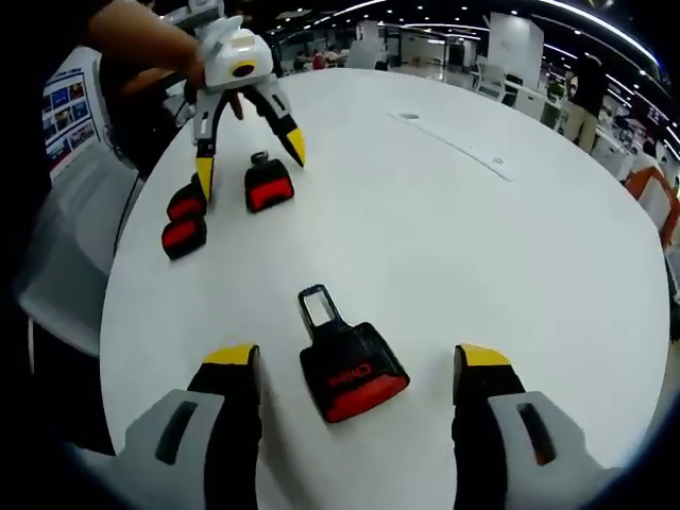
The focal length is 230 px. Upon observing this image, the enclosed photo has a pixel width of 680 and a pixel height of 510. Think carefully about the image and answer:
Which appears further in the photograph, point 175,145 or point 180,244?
point 175,145

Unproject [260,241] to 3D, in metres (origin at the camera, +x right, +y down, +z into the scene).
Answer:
(-0.082, -0.008, 0.203)

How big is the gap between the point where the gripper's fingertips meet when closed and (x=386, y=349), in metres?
0.023

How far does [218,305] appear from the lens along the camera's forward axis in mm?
161

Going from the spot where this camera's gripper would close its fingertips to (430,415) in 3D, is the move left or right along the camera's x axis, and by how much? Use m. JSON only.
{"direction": "right", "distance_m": 0.046}

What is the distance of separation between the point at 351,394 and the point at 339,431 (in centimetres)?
3.4

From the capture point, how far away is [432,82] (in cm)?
74.8

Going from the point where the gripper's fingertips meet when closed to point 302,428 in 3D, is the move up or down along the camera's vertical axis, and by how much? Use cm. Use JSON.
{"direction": "down", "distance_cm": 4.5}

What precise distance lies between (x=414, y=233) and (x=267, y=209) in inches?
6.13

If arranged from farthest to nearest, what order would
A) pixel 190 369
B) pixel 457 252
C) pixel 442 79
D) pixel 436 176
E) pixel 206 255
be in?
1. pixel 442 79
2. pixel 436 176
3. pixel 206 255
4. pixel 457 252
5. pixel 190 369

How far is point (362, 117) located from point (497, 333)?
44.6 cm

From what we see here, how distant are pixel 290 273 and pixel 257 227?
7.3 cm

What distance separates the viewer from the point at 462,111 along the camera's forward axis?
459 mm

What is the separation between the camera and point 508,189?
0.229 meters

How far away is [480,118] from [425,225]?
1.554ft

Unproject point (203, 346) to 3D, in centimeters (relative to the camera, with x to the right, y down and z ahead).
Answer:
(-11.2, 7.5, 13.7)

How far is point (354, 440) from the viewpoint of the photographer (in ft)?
0.313

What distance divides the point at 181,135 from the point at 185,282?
0.868 m

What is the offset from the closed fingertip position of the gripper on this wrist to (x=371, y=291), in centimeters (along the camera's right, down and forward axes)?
(1.4, -3.2, 3.5)

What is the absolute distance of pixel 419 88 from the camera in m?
0.624

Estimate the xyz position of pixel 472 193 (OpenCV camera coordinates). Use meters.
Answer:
(0.144, -0.065, 0.224)

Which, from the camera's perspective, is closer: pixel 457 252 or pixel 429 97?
pixel 457 252

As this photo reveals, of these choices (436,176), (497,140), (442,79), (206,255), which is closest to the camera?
(206,255)

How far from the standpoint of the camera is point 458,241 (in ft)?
0.598

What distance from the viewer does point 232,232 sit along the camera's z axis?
0.710ft

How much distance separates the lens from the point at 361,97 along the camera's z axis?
0.542m

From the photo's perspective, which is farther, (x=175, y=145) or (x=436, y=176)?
(x=175, y=145)
